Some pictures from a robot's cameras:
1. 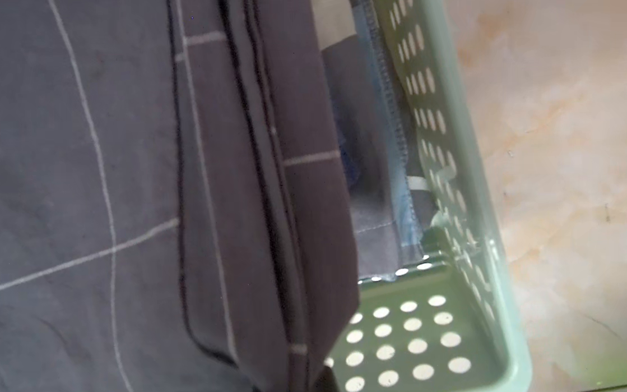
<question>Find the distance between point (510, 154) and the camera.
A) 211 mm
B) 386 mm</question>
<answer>A) 211 mm</answer>
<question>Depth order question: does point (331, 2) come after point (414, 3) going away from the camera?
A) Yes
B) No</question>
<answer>A) Yes</answer>
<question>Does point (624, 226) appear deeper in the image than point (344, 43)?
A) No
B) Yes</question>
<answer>B) Yes</answer>
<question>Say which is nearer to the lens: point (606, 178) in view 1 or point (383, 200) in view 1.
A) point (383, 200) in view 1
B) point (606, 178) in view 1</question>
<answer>A) point (383, 200) in view 1</answer>
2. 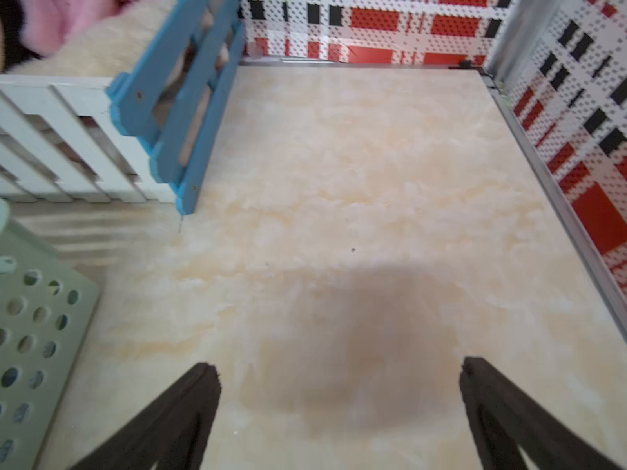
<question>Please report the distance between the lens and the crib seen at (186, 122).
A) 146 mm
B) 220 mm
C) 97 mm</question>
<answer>B) 220 mm</answer>
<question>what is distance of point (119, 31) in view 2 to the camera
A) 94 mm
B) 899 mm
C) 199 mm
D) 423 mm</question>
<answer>C) 199 mm</answer>
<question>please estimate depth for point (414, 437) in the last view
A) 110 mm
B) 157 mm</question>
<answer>B) 157 mm</answer>
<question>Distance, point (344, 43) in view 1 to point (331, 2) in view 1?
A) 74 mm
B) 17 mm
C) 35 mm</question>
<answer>B) 17 mm</answer>
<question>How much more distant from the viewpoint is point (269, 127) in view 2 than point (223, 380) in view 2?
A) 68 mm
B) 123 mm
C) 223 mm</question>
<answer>B) 123 mm</answer>
